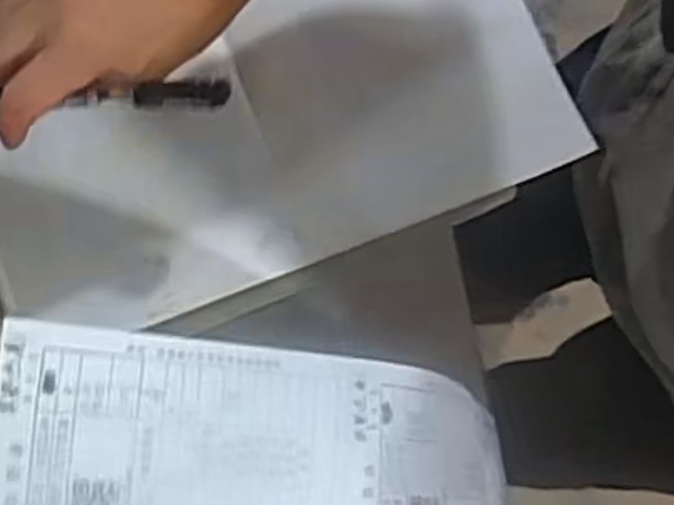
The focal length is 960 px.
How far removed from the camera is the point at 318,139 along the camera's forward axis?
528mm

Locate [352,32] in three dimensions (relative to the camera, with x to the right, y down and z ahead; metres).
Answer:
(0.009, -0.123, 0.533)

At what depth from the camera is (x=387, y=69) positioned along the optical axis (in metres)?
0.533

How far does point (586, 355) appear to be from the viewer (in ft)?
3.183

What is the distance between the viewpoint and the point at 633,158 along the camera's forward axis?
597 mm

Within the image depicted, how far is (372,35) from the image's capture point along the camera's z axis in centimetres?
53.5

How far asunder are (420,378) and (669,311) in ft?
0.901

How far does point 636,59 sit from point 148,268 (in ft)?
1.063

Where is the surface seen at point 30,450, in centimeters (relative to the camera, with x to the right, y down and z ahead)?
(-9.2, 6.0, 28.7)

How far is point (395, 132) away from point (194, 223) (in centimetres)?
12.0

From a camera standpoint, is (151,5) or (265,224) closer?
(151,5)

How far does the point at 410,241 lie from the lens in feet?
1.723

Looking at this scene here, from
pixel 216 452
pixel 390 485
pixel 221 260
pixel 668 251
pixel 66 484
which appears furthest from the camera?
pixel 668 251

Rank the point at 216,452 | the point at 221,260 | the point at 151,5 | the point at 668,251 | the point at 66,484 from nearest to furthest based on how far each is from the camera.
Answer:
the point at 66,484, the point at 216,452, the point at 151,5, the point at 221,260, the point at 668,251

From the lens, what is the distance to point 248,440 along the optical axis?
0.328m

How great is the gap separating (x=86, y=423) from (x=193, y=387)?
0.125 feet

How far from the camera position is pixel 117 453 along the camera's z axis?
11.97 inches

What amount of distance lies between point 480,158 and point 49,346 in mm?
298

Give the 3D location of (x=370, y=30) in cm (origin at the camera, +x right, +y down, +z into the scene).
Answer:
(1.9, -12.4, 53.5)

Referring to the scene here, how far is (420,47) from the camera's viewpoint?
53.5 cm

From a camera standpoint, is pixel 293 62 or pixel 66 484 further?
pixel 293 62

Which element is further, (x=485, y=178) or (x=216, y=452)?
(x=485, y=178)

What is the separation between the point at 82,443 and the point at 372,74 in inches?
11.81
